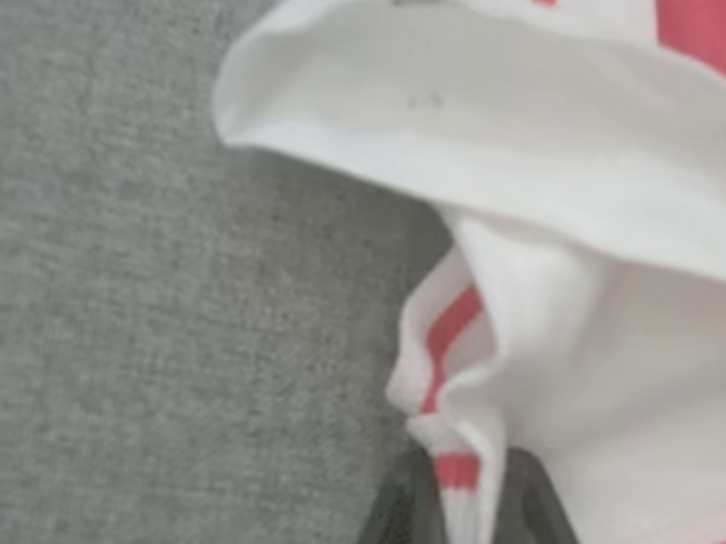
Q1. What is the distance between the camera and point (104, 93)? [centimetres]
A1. 10.8 centimetres

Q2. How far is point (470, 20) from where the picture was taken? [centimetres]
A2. 9.7 centimetres

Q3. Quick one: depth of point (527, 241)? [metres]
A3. 0.093 metres

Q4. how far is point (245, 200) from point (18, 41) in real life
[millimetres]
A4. 31 millimetres

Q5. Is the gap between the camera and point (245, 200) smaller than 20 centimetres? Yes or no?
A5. yes

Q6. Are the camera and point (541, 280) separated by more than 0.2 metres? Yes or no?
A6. no

